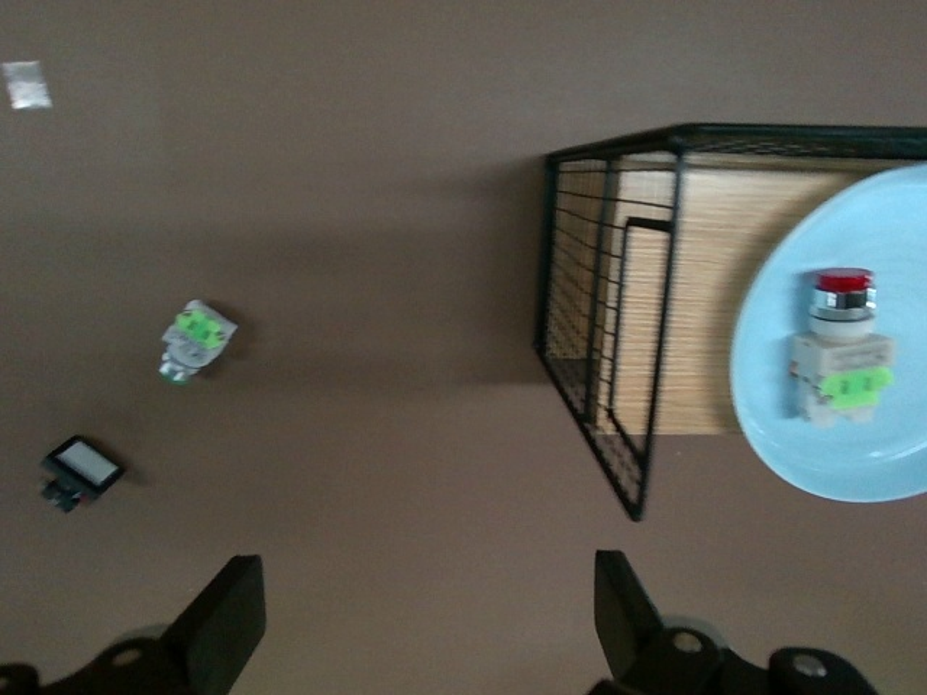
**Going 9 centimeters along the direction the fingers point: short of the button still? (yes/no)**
yes

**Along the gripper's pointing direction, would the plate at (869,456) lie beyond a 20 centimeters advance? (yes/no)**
no

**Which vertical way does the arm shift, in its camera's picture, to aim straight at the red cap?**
up

